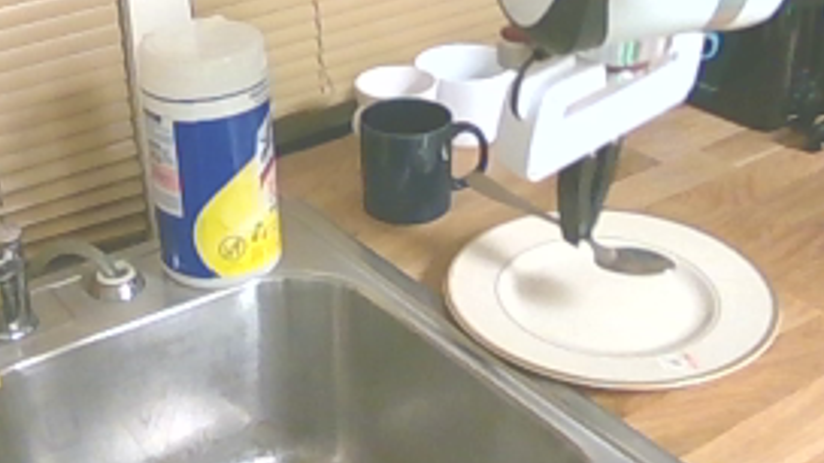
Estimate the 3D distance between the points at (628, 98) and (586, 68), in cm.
6.7
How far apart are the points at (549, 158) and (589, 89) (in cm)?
5.6
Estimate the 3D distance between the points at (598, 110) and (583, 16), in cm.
19.4
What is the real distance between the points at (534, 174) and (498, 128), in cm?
4.0
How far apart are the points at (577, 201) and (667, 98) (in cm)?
10.5
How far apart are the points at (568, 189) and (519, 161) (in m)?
0.107
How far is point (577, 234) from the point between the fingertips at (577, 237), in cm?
1.3
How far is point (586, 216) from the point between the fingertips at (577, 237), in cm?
3.4
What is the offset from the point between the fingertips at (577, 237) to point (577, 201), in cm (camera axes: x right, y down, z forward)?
-0.9, -3.1, -3.1
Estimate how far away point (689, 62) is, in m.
0.911
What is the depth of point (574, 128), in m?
0.846
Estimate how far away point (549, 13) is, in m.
0.690
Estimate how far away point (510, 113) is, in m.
0.830
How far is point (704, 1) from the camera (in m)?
0.700
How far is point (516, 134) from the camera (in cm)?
82.9
